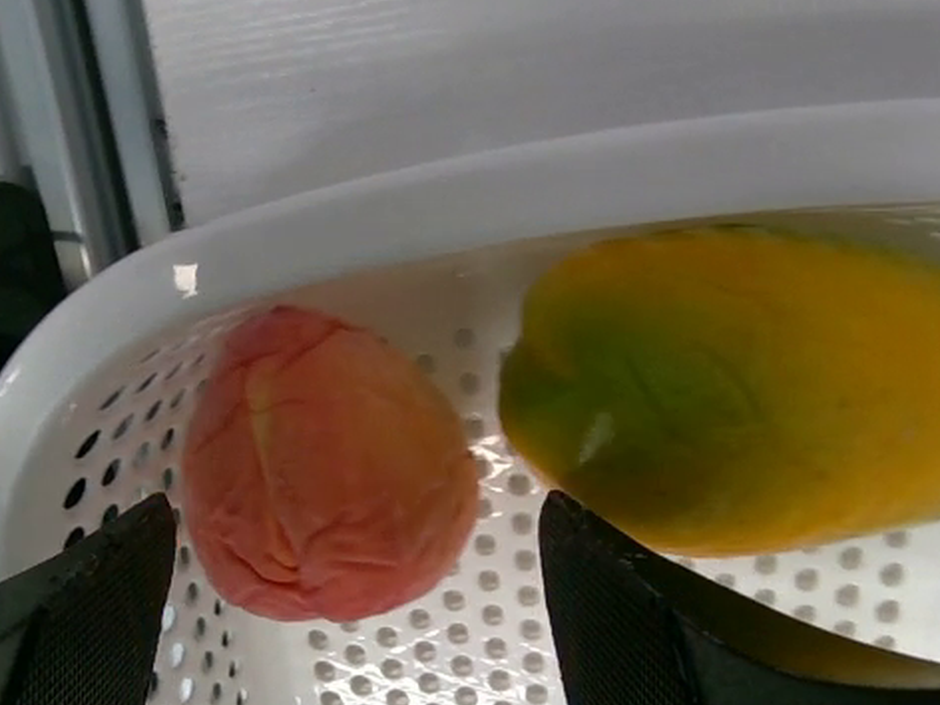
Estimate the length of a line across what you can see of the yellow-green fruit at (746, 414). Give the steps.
Real size ≈ 6.1 cm
Edge pixels: (746, 230), (746, 552)
Apparent size = 552 − 230 = 322 px
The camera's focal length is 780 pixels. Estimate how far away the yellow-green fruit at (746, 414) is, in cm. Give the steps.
Distance = focal length × real size ÷ apparent size = 780 × 6.1 ÷ 322 = 14.8 cm
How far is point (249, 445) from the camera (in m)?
0.160
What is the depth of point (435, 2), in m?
0.177
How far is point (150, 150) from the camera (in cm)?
20.2
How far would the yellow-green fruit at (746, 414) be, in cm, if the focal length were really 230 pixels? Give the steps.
Distance = focal length × real size ÷ apparent size = 230 × 6.1 ÷ 322 = 4.4 cm
